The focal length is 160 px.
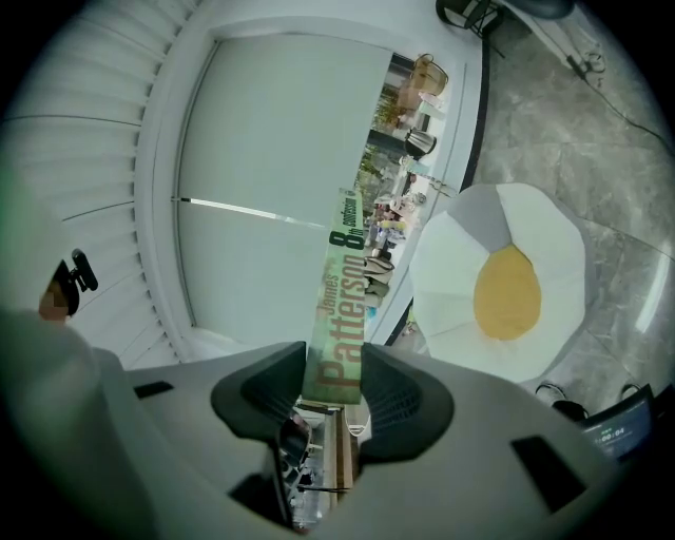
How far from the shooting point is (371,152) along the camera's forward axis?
4.077ft

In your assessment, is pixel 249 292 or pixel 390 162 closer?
pixel 390 162

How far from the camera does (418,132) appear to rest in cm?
88.7

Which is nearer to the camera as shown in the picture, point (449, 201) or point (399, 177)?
point (449, 201)

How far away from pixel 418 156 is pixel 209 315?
9.506 ft

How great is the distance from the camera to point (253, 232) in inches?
51.40

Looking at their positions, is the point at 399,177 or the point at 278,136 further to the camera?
the point at 399,177

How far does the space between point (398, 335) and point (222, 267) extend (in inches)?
78.68

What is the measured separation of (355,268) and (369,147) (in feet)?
4.782

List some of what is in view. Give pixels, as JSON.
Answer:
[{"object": "seat", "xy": [507, 284]}]

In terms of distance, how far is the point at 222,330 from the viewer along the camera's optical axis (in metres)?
1.850

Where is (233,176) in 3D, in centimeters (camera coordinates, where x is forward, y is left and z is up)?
(109.6, 87.4, 76.0)

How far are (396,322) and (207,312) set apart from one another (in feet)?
7.598

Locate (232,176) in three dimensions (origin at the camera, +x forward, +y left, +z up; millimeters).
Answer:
(1094, 884, 761)

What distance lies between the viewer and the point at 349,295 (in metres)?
0.125

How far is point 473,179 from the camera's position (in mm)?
925

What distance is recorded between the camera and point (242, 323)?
5.789ft

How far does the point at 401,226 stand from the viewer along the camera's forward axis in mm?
1199
